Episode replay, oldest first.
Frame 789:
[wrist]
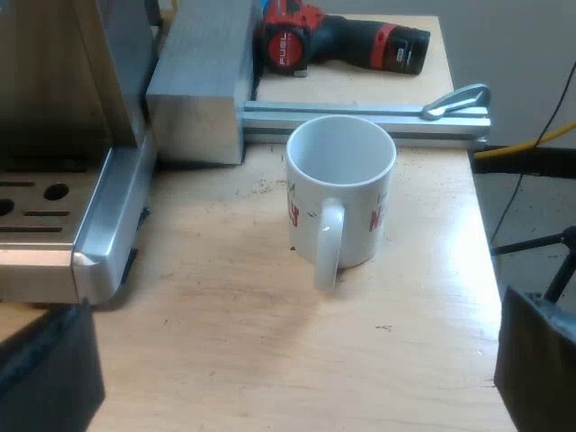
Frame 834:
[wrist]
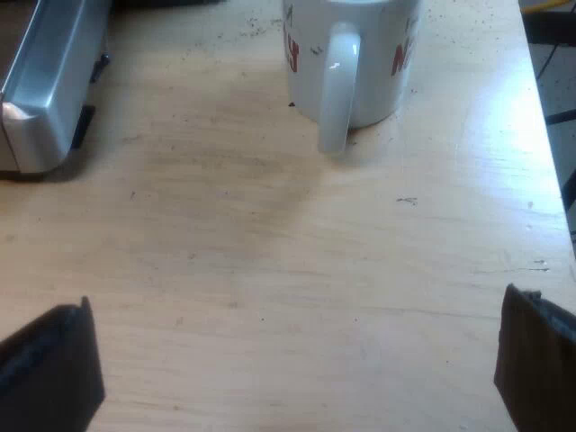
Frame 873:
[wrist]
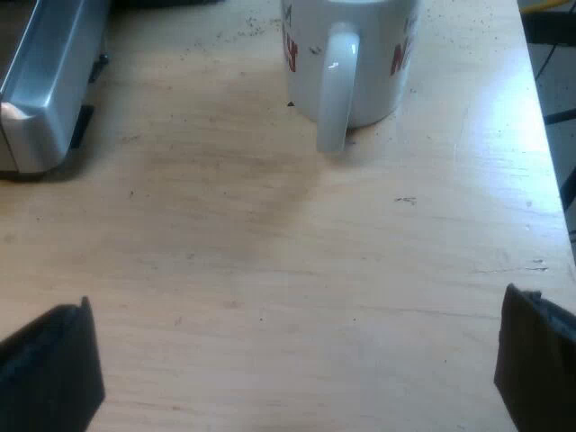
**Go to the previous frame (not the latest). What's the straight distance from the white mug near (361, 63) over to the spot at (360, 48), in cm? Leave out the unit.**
1.2

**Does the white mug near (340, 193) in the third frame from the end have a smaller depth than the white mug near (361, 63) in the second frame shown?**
nope

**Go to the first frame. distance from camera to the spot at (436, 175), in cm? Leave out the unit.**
53.0

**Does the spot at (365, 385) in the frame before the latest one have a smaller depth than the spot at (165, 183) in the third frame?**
yep

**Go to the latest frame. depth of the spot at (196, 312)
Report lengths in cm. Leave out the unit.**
29.6

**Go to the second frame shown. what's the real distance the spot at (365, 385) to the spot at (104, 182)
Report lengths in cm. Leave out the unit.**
19.8

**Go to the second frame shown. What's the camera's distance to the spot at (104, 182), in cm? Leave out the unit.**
34.2

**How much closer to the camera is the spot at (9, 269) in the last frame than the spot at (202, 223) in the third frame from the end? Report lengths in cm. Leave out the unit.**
17.8

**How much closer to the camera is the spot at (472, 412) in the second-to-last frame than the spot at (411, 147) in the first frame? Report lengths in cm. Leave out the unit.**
28.9

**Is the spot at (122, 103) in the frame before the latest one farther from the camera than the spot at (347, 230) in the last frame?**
yep

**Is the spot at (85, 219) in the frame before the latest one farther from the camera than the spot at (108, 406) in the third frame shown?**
yep

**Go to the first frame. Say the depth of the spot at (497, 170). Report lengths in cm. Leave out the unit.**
165.0

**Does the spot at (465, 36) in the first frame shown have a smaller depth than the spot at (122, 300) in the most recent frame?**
nope

